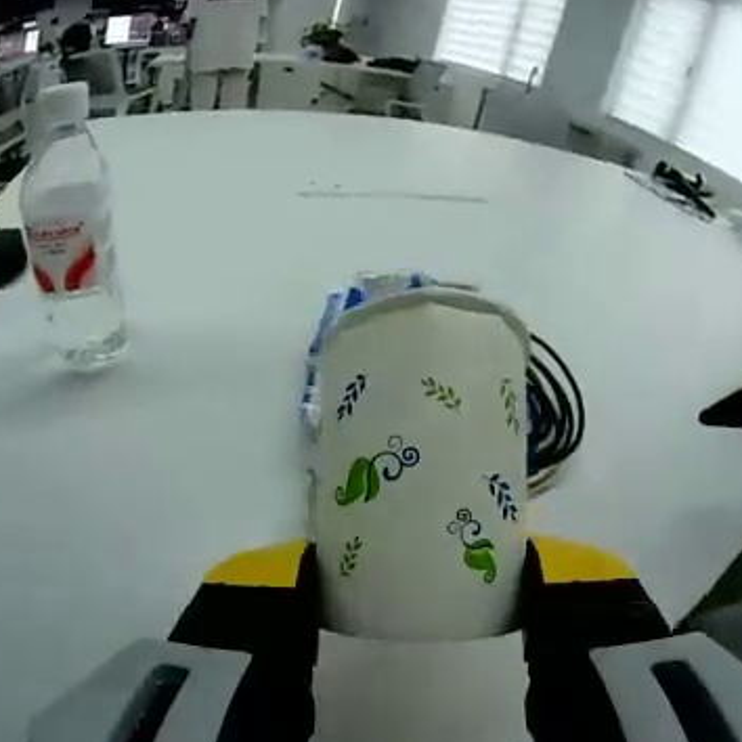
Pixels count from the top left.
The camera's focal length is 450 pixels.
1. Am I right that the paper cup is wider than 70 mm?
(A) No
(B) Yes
A
